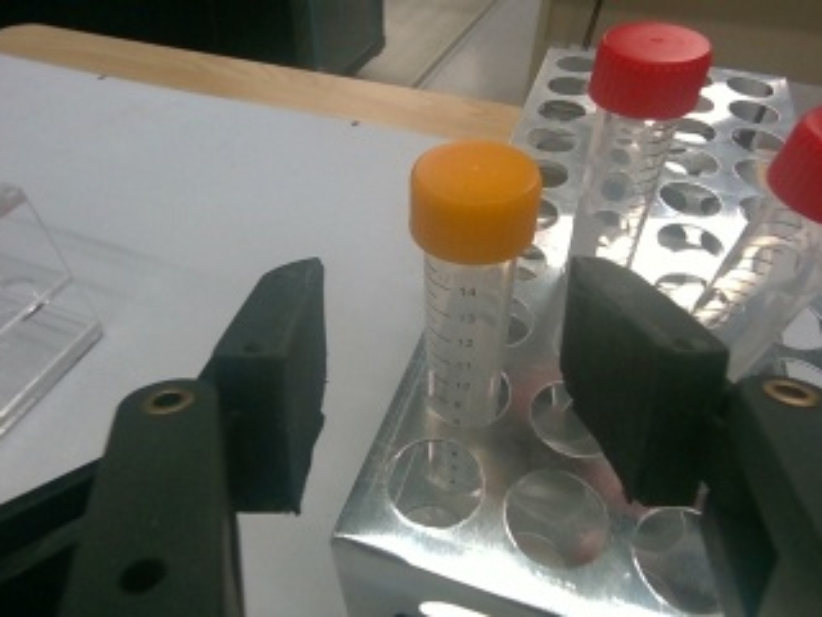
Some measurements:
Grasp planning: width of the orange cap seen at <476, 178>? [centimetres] 1.9 centimetres.
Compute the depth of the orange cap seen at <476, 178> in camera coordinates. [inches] 3.4 inches.
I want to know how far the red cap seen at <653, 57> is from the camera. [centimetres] 10.1 centimetres.
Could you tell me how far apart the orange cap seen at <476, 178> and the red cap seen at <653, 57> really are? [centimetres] 4.6 centimetres.
